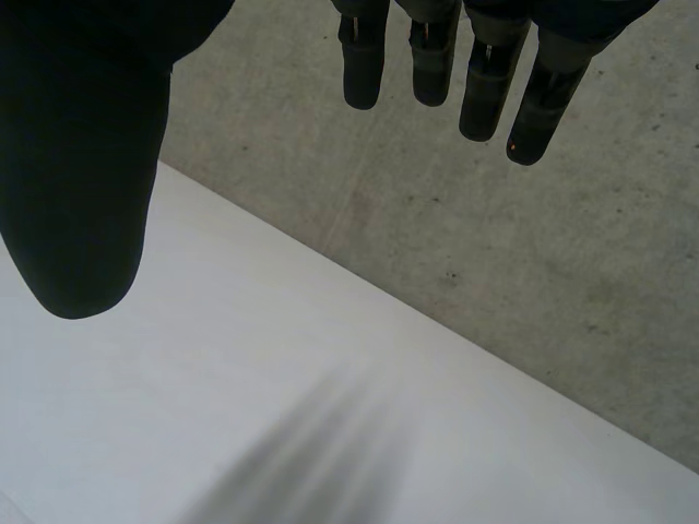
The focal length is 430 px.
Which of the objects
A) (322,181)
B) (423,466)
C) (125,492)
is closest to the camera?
(125,492)

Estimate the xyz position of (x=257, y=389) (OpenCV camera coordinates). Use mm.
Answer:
(-73, 108, 355)

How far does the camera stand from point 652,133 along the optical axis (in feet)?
1.744

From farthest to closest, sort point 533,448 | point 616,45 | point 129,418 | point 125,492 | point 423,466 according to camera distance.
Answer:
1. point 616,45
2. point 533,448
3. point 423,466
4. point 129,418
5. point 125,492

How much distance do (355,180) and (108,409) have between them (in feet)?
1.647

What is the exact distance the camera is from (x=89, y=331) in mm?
334

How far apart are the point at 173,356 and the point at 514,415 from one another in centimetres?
38.5

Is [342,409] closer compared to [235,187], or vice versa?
[342,409]

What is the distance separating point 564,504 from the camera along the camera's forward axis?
0.388 meters

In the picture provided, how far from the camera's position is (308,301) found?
54.2 centimetres

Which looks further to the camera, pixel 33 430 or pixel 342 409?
pixel 342 409

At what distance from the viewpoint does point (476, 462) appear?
1.276ft

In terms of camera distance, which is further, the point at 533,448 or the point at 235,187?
the point at 235,187

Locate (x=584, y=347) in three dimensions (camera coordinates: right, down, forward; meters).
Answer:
(0.337, 0.126, 0.601)

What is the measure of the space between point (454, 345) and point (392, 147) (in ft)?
1.017

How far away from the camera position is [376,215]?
69.0cm

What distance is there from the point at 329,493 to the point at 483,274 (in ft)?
1.419

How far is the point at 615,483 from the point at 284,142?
25.58 inches

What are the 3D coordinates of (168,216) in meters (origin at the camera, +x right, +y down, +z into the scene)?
(-0.247, -0.058, 0.600)

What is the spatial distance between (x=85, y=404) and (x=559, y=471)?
435 mm

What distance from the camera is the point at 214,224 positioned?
64.9 cm

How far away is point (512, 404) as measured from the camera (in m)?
0.523

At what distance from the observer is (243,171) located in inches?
30.33
